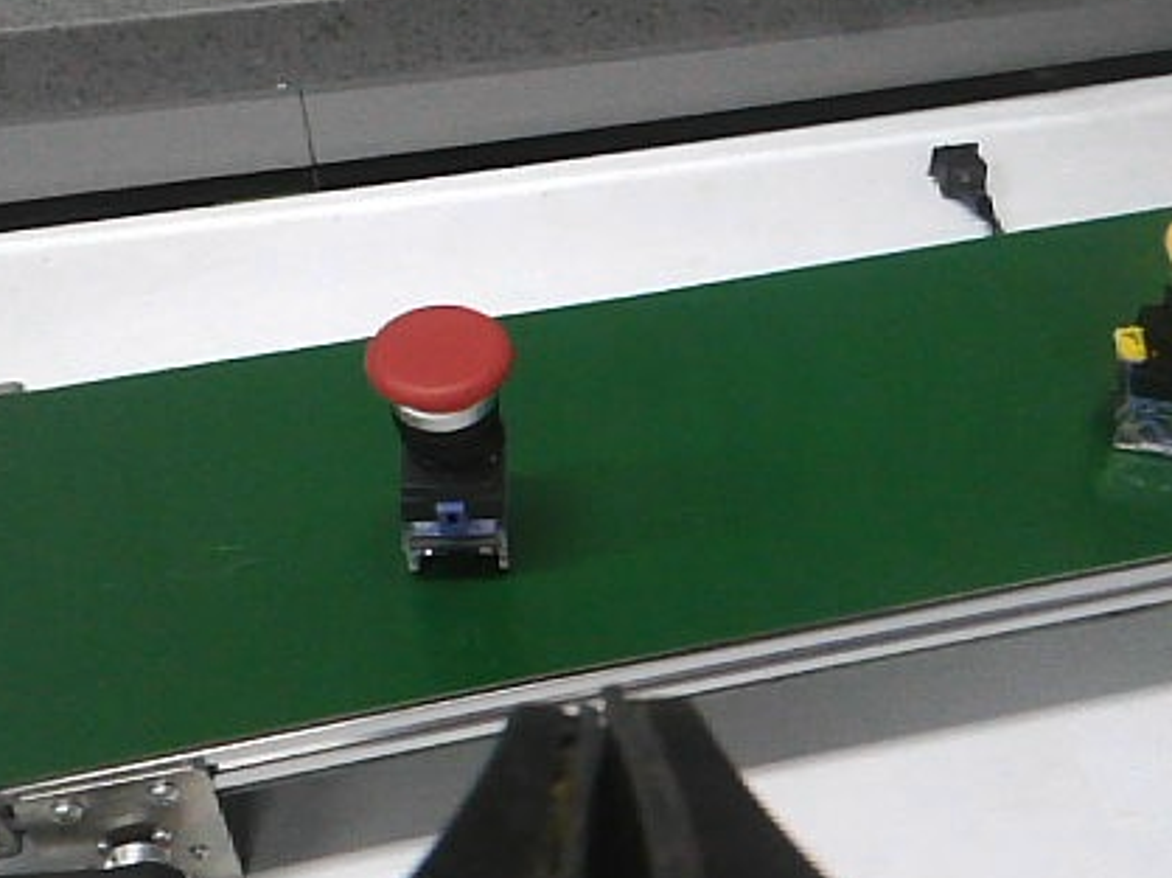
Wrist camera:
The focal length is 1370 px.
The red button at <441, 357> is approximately 4cm in width.
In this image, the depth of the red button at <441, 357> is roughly 34cm.
